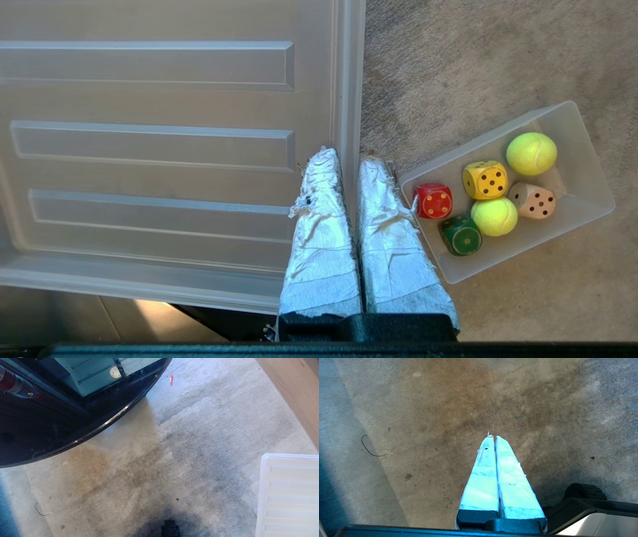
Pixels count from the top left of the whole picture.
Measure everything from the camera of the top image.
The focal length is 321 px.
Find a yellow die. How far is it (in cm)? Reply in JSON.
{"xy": [485, 180], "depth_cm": 46.9}
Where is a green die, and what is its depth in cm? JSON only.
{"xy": [461, 235], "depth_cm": 48.6}
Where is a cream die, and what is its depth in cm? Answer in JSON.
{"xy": [532, 200], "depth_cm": 47.1}
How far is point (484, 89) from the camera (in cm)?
49.8
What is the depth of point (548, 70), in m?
0.491
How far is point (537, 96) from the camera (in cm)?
49.8
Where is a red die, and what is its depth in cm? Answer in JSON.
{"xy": [432, 201], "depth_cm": 47.7}
